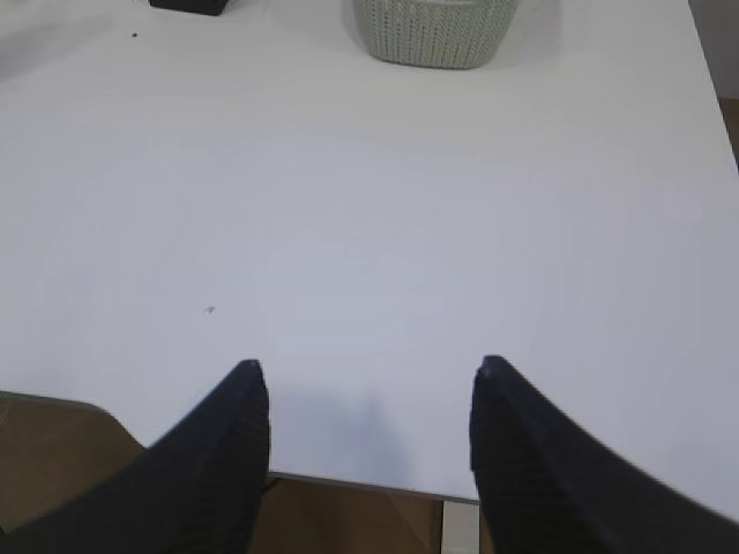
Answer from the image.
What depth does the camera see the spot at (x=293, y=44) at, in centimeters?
From where the picture was taken, the spot at (x=293, y=44) is about 53.6 cm away.
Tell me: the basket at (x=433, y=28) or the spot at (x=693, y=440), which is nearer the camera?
Depth-wise, of the basket at (x=433, y=28) and the spot at (x=693, y=440), the nearer is the spot at (x=693, y=440).
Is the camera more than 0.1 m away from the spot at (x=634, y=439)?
yes
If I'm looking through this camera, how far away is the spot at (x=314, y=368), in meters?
The distance from the camera to the spot at (x=314, y=368) is 0.364 m.
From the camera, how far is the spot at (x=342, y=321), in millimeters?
The distance from the camera to the spot at (x=342, y=321) is 382 mm.
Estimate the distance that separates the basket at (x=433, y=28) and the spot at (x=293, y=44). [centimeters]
In the real scene, the basket at (x=433, y=28) and the spot at (x=293, y=44) are separated by 14.0 cm, point to point.
